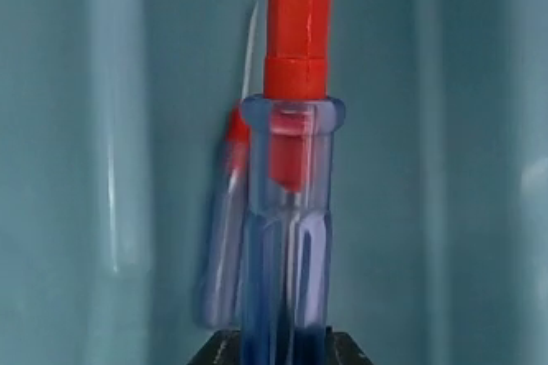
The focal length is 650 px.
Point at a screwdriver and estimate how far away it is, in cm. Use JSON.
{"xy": [293, 120], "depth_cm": 11.9}
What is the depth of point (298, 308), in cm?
12.8
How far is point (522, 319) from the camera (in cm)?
19.9
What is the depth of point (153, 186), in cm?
21.3
